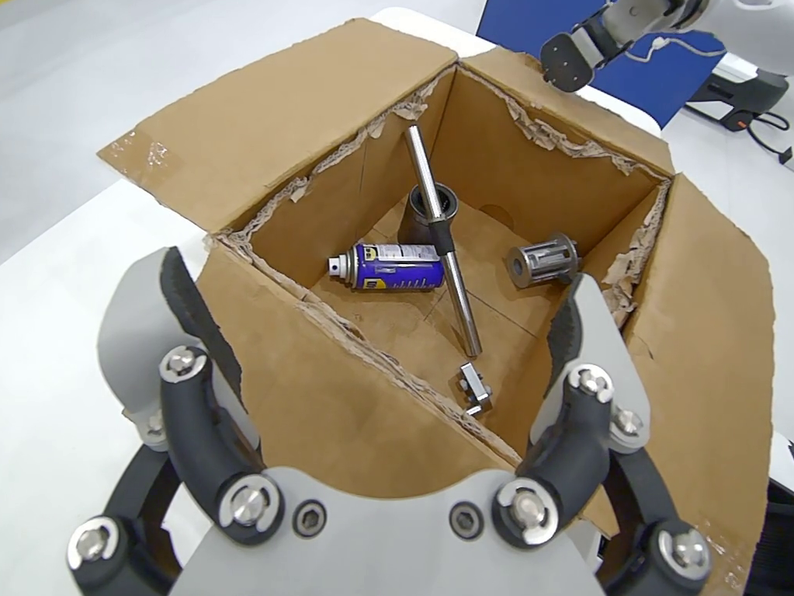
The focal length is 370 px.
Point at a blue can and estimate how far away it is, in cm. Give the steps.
Position in the image: (389, 266)
Opposite edges: (327, 266), (443, 266)
Size in pixels = 443 - 327 = 116 px
True size: about 11.2 cm
Distance = focal length * true size / size in pixels = 370 * 11.2 / 116 = 35.7 cm
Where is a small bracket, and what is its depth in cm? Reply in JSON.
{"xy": [473, 388], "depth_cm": 32.4}
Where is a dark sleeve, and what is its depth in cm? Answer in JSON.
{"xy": [420, 217], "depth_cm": 36.2}
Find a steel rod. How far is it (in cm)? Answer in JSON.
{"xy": [442, 238], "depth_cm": 35.2}
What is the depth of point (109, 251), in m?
0.371
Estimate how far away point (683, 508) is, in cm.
17.5
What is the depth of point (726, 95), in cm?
194.1
